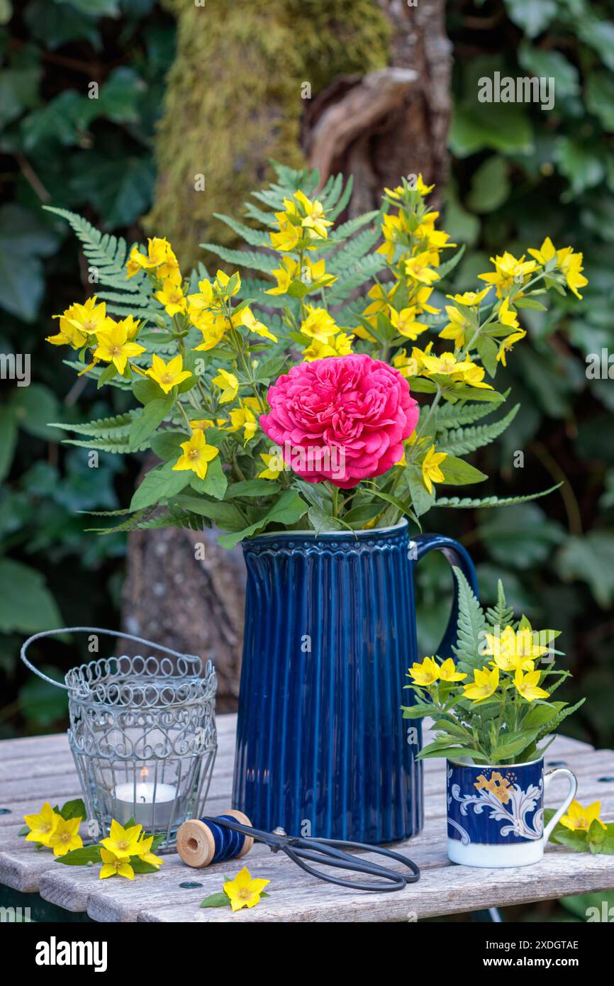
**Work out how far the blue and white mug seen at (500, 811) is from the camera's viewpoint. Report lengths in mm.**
~1105 millimeters

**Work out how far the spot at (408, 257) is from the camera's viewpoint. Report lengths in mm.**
~1181 millimeters

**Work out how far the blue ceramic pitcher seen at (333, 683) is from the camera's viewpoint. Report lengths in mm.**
~1141 millimeters

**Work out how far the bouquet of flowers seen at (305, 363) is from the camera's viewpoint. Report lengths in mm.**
~1098 millimeters

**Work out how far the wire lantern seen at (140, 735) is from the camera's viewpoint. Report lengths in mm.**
~1149 millimeters

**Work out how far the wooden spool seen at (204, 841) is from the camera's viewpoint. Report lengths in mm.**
~1120 millimeters

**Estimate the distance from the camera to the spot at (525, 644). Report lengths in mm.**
~1104 millimeters

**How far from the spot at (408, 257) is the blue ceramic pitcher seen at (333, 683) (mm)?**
~274 millimeters

